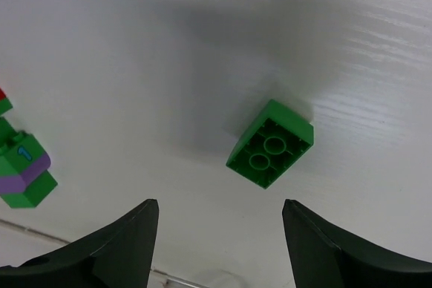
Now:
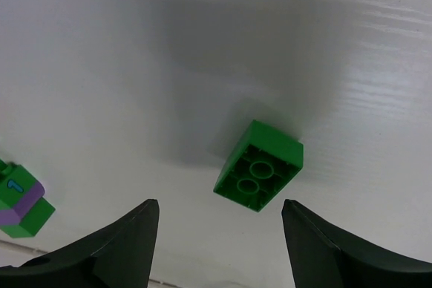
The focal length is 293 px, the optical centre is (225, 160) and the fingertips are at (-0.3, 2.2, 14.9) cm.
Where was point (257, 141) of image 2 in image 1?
[274, 116]
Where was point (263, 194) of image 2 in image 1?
[271, 171]
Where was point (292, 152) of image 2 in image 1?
[304, 130]
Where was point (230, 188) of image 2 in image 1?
[242, 163]
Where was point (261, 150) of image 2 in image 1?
[278, 124]
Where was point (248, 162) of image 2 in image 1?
[262, 138]
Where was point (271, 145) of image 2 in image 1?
[286, 121]
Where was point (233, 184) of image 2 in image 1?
[245, 159]
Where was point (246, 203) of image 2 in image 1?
[256, 179]
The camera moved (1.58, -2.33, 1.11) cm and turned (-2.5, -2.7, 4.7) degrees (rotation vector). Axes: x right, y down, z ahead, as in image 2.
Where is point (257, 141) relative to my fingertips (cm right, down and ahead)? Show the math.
In image 1: (274, 116)
Lens distortion: small
With the camera's turn undone = (274, 116) rotated by (2.5, 2.7, -4.7) degrees = (284, 98)
Disparity in y = 98 - 141 = -43 px
Pixels from centre = 98 - 160 = -62 px
Depth = (focal length · move down - pixels from centre · move ahead) / disparity = (293 · (-2.33) - (-62) · 1.11) / (-43) = (-682.69 - (-68.82)) / (-43) = -613.87 / (-43) = 14.3 cm
Right of the camera = (x - centre x) · depth / focal length = (257 - 225) · 14.3 / 293 = 1.6 cm
Down from the camera = (y - centre y) · depth / focal length = (141 - 160) · 14.3 / 293 = -0.9 cm
Offset = (right, down, depth) - fingertips = (1.6, -0.9, 14.3) - (-0.3, 2.2, 14.9) = (1.9, -3.1, -0.6) cm
Between the fingers? no
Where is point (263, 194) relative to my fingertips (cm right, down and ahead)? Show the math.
In image 1: (271, 171)
Lens distortion: small
With the camera's turn undone = (271, 171) rotated by (2.5, 2.7, -4.7) degrees = (285, 154)
Disparity in y = 154 - 194 = -40 px
Pixels from centre = 154 - 160 = -6 px
Depth = (focal length · move down - pixels from centre · move ahead) / disparity = (293 · (-2.33) - (-6) · 1.11) / (-40) = (-682.69 - (-6.66)) / (-40) = -676.03 / (-40) = 16.9 cm
Right of the camera = (x - centre x) · depth / focal length = (263 - 225) · 16.9 / 293 = 2.2 cm
Down from the camera = (y - centre y) · depth / focal length = (194 - 160) · 16.9 / 293 = 2.0 cm
Offset = (right, down, depth) - fingertips = (2.2, 2.0, 16.9) - (-0.3, 2.2, 14.9) = (2.5, -0.2, 2.0) cm
Between the fingers? maybe
